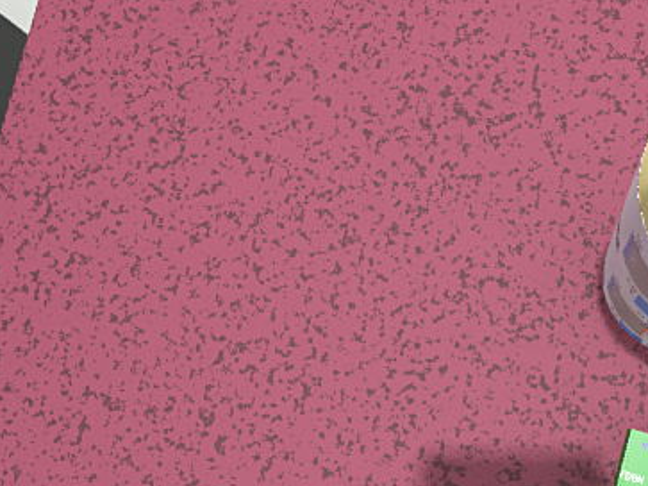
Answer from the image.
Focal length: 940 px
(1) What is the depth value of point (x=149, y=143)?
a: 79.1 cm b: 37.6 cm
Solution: b
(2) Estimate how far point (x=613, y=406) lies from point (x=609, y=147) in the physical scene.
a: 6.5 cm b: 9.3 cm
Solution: b
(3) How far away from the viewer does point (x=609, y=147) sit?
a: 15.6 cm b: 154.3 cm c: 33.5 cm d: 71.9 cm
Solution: c
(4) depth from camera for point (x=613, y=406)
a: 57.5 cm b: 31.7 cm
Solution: b
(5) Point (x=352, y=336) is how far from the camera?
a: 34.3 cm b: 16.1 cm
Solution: a
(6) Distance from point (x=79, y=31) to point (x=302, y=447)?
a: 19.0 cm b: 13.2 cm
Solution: a
